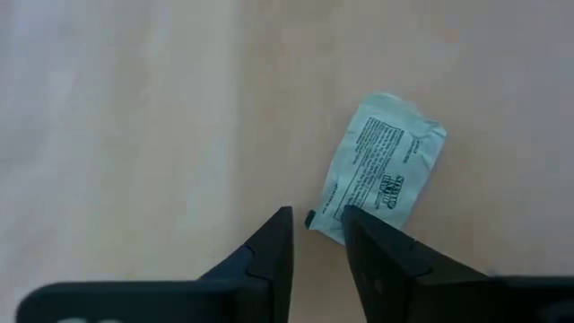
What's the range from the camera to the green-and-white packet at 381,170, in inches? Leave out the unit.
4.4

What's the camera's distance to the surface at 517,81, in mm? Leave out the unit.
106

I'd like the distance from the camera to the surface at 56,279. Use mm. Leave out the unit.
136

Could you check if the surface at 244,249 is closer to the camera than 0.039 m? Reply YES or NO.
NO

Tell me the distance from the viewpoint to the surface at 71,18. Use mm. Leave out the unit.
158

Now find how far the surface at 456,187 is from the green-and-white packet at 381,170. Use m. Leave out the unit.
0.027

